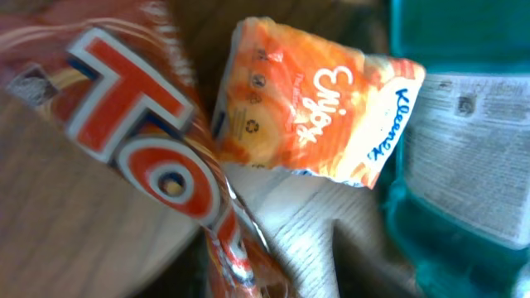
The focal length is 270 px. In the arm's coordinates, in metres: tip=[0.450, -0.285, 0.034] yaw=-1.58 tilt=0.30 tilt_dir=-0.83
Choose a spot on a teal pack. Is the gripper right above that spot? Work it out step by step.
Teal pack: pixel (457, 207)
Where the gripper would land: (245, 200)
Gap right in the image ≈ 0.077 m
Gap up in the image ≈ 0.009 m (measured parallel to the ground, though from here the point appears below the landing spot)
Image right, in the arm's axes = (cos(yaw), sin(yaw)) = (cos(-1.58), sin(-1.58)) = (-0.009, -1.000)
Image up, in the arm's axes = (-sin(yaw), cos(yaw)) = (1.000, -0.009)
Move = gap right × image right + gap up × image up = 0.077 × (-0.009, -1.000) + 0.009 × (1.000, -0.009) = (0.008, -0.077) m
Target = tip + move = (0.450, -0.285) + (0.008, -0.077) = (0.458, -0.362) m
Length of the move = √(0.008² + (-0.077)²) = 0.077 m
Lined up (within 0.02 m)? 0.077 ≥ 0.02, so no
